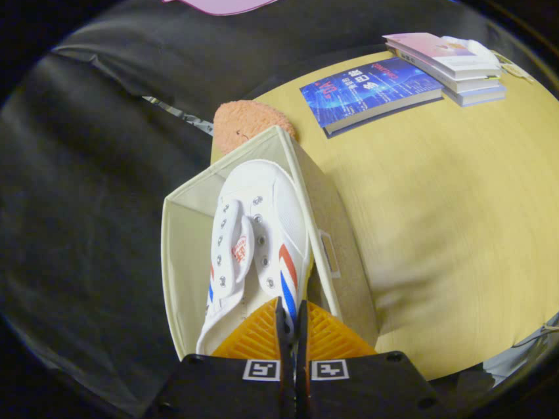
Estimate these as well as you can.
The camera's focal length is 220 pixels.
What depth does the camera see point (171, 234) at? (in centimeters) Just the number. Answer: 26.2
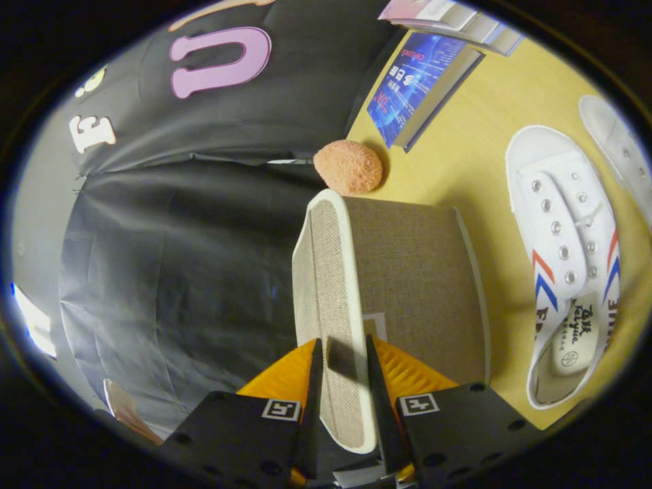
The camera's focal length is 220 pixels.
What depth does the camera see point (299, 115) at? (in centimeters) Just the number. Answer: 61.5
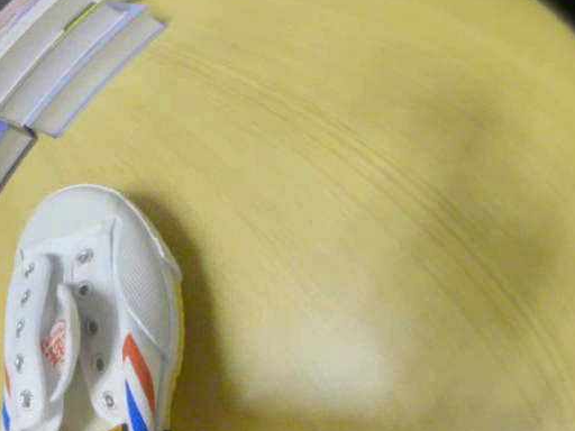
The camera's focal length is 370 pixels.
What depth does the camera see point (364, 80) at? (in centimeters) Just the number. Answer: 21.3
